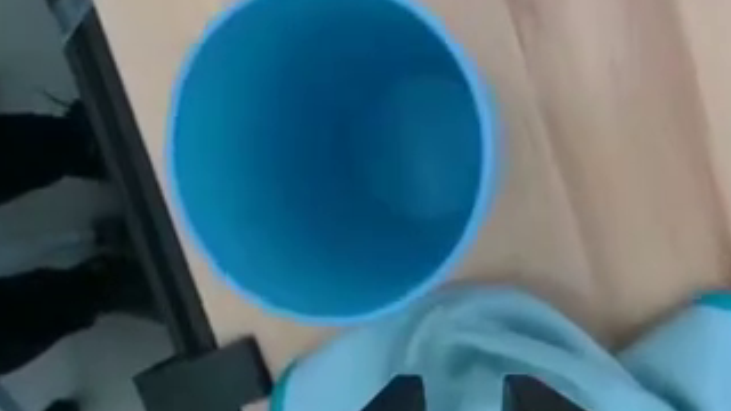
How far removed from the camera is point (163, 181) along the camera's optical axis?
0.299 m

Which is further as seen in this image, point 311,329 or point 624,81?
point 311,329

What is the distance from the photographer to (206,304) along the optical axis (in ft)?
0.980

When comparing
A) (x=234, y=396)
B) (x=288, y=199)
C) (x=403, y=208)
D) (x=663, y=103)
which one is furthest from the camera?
(x=234, y=396)

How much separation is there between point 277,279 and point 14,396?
53.55 inches

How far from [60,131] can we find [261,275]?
105.3 cm

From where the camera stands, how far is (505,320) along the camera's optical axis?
237mm

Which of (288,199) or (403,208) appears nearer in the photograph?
(288,199)

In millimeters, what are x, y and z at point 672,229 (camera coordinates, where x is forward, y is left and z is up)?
(240, -102, -8)

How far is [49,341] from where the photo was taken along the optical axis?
1.109 meters

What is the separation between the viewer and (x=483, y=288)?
0.251 metres

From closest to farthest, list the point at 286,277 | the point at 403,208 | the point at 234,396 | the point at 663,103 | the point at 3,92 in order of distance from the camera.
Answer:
the point at 286,277, the point at 663,103, the point at 403,208, the point at 234,396, the point at 3,92

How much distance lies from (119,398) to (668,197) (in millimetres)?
1211

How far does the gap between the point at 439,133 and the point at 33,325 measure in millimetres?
961

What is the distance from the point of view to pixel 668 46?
0.236m

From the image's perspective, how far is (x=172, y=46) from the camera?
11.51 inches

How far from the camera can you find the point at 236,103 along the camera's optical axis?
19.2 centimetres

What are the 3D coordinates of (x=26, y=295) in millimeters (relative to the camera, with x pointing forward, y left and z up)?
(1076, 483, -131)

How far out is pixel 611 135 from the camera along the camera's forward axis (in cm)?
24.4

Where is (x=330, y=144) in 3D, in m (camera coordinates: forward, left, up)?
(0.250, 0.011, 0.020)

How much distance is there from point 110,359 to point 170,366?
1.060 metres

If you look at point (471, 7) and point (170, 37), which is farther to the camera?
point (170, 37)

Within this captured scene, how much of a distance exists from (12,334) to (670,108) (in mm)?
993
